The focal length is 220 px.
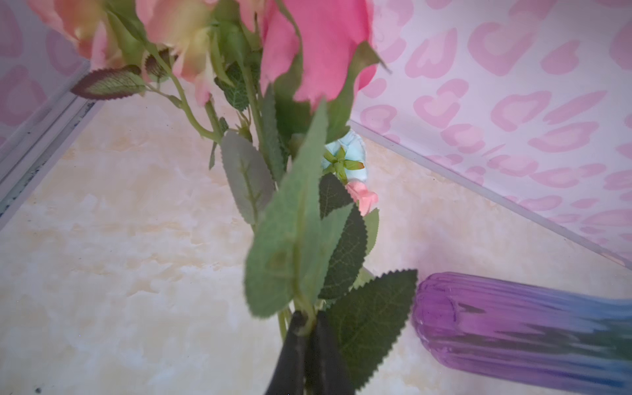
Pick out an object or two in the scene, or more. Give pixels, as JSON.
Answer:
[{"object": "small pink bud", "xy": [362, 197]}, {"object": "pink rose", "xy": [318, 44]}]

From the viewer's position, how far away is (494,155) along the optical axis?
37.5 centimetres

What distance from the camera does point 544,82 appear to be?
26.5 centimetres

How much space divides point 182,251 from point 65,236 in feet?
0.35

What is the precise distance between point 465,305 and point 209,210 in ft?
0.98

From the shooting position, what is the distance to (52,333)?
19.3cm

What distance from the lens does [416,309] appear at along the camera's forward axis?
28.5 cm

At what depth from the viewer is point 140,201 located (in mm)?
243

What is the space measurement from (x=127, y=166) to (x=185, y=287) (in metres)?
0.14

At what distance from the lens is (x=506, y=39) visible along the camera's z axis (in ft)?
0.79

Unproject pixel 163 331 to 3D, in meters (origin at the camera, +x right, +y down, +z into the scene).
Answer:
(-0.141, 0.122, 0.216)

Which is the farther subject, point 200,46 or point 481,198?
point 481,198

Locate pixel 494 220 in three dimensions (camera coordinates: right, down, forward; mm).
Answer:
(340, 39, 401)

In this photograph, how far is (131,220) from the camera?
235 millimetres

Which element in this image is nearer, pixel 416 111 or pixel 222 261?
pixel 222 261

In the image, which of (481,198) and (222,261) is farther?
(481,198)

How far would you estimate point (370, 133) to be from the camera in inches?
15.13

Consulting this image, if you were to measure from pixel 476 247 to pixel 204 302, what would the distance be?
1.361ft
